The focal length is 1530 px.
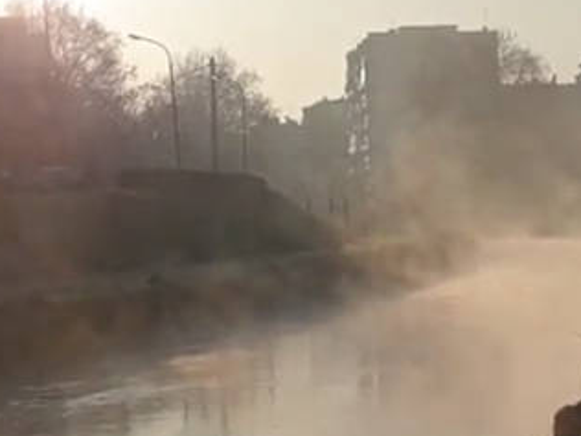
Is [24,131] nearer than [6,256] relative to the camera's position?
No

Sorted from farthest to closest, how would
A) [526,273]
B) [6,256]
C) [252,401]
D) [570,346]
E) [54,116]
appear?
[54,116], [526,273], [6,256], [570,346], [252,401]

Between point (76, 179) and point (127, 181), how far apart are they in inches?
230

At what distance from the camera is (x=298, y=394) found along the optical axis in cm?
3066

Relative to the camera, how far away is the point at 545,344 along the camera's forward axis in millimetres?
36101

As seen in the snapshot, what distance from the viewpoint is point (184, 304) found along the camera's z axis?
51.9 metres

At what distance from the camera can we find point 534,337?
38227 millimetres

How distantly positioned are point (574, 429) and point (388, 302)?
38564mm

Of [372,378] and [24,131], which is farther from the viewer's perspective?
[24,131]

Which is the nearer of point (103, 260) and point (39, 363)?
point (39, 363)

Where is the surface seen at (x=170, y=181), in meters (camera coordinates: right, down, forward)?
(-5.61, -1.72, 71.55)

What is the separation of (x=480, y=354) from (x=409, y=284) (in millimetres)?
30274

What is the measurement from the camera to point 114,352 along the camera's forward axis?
4062cm

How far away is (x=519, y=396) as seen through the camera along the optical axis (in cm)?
2721

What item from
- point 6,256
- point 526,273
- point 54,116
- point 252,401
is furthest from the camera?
point 54,116

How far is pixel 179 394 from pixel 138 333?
1370 centimetres

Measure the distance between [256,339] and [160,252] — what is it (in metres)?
19.5

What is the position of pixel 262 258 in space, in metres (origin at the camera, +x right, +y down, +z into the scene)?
(-1.23, 1.75, 66.38)

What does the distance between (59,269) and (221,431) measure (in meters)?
28.4

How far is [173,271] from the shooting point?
5770 cm

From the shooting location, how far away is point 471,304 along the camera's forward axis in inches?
2056

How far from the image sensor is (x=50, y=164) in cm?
7547

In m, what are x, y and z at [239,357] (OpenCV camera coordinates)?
(-1.25, 3.47, 38.28)
